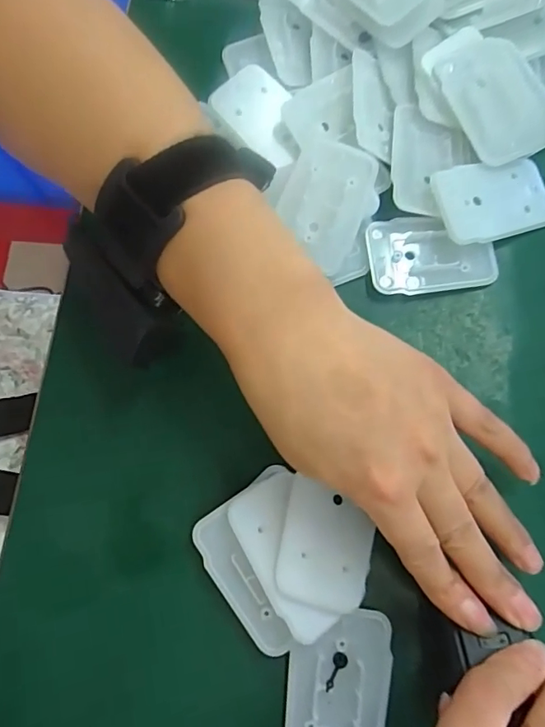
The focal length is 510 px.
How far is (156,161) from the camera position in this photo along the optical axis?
190mm

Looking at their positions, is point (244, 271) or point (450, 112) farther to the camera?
point (450, 112)

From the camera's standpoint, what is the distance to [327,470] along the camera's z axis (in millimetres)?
197

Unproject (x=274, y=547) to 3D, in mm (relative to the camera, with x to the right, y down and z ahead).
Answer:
(1, 83, 229)

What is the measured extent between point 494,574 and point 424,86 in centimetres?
25.3

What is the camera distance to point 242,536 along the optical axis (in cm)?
23.4

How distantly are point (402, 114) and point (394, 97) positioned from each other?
1.2cm

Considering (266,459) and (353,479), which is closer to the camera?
(353,479)

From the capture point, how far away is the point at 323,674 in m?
0.231

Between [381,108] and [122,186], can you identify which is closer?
[122,186]

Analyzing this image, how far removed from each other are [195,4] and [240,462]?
0.295m

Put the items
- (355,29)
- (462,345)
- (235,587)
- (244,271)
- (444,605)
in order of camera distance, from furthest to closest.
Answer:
(355,29) > (462,345) > (235,587) > (444,605) > (244,271)

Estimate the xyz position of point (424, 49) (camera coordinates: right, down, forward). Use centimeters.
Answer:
(8.5, -17.6, 28.5)

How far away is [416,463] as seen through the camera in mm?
190

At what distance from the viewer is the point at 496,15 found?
289 mm

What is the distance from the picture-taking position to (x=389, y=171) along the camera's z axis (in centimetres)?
28.3

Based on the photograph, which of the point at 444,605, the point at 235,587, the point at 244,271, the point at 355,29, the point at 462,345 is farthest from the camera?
the point at 355,29

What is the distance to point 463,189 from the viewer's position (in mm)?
273

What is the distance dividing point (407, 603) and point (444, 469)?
93mm

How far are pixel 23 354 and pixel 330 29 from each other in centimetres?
29.5

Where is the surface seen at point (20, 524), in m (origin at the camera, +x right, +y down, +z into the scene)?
(-0.126, 0.081, 0.255)

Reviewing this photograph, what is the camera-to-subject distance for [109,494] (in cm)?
25.9

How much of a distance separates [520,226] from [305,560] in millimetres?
207
